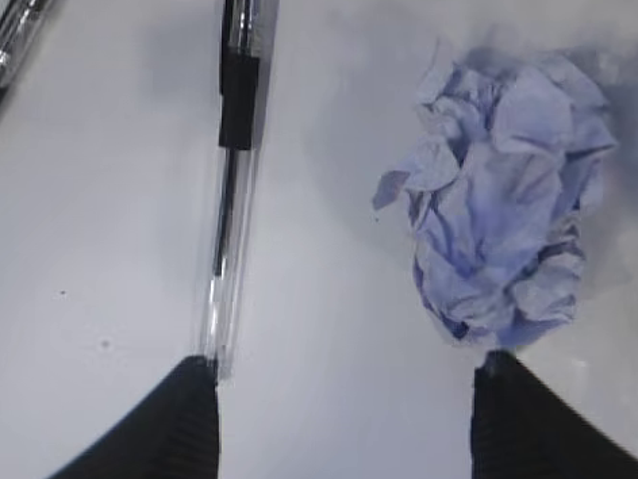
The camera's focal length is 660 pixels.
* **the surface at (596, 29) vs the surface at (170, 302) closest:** surface at (596, 29)
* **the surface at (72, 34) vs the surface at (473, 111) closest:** surface at (473, 111)
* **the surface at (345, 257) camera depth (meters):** 0.22
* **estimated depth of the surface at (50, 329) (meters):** 0.25
